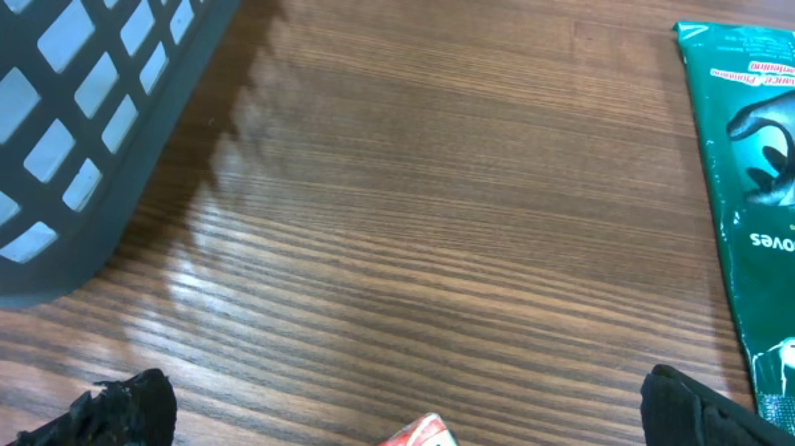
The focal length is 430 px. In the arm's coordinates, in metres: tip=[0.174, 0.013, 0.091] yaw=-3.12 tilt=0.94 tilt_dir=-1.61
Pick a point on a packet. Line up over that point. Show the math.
Packet: pixel (765, 72)
Where the gripper would land: (397, 425)
Error right in the image: about 0.250 m
Error up in the image: about 0.231 m
Image right, in the arm's axes = (cos(yaw), sin(yaw)) = (cos(-3.12), sin(-3.12)) = (-1.000, -0.022)
Image up, in the arm's axes = (-sin(yaw), cos(yaw)) = (0.022, -1.000)
Move = error right * image right + error up * image up = 0.250 * (-1.000, -0.022) + 0.231 * (0.022, -1.000) = (-0.245, -0.237) m
New position = tip + move = (0.174, 0.013) + (-0.245, -0.237) = (-0.071, -0.224) m
Length of the move = sqrt((-0.245)^2 + (-0.237)^2) = 0.341 m
Lined up before the move (within 0.02 m)? 0.341 >= 0.02, so no
